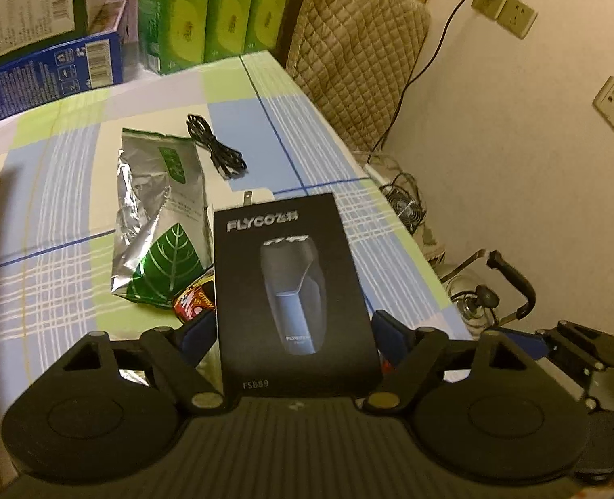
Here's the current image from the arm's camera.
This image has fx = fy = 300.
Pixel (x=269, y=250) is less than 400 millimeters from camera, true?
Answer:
Yep.
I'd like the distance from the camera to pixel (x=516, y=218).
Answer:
That's 615 millimeters.
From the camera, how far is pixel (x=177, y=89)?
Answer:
354 millimeters or so.
